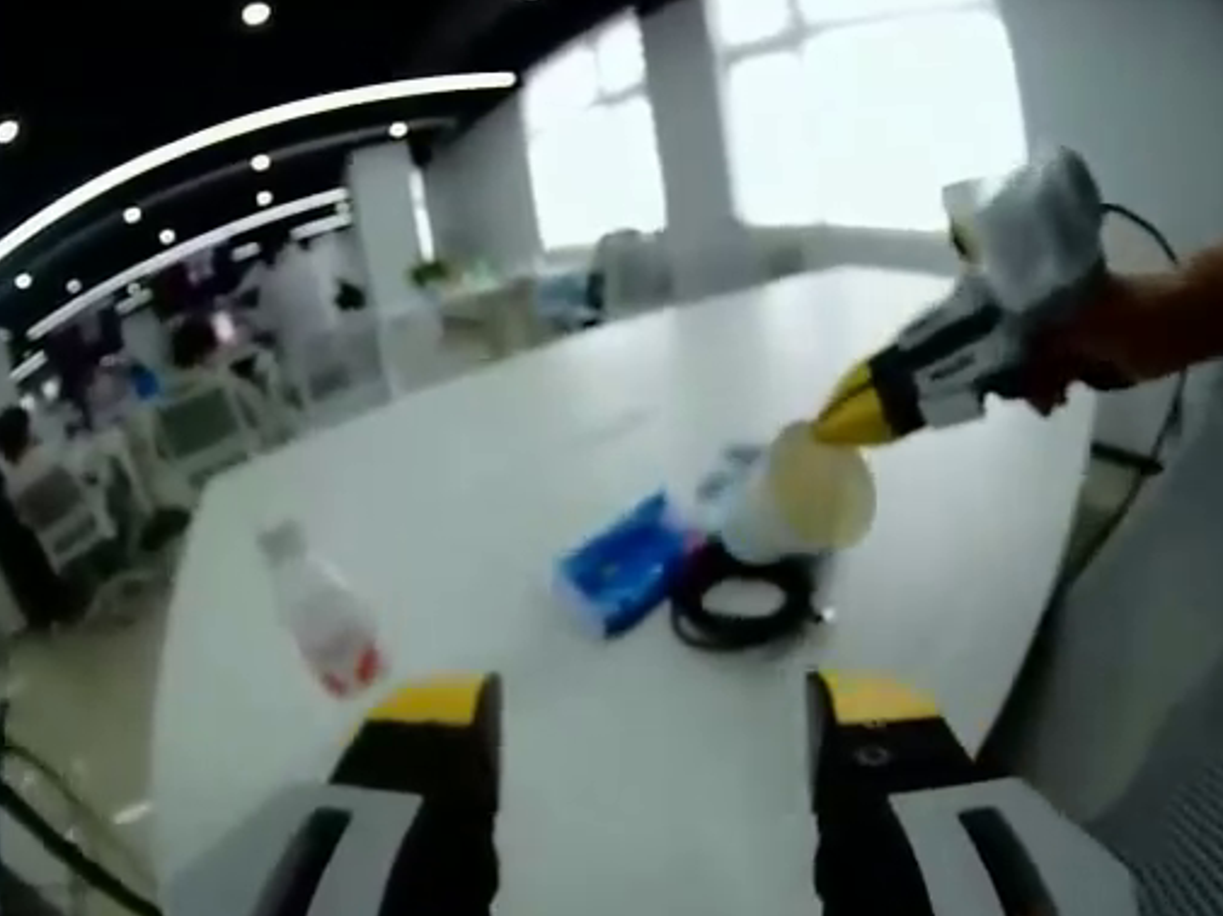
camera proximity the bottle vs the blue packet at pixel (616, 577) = bottle
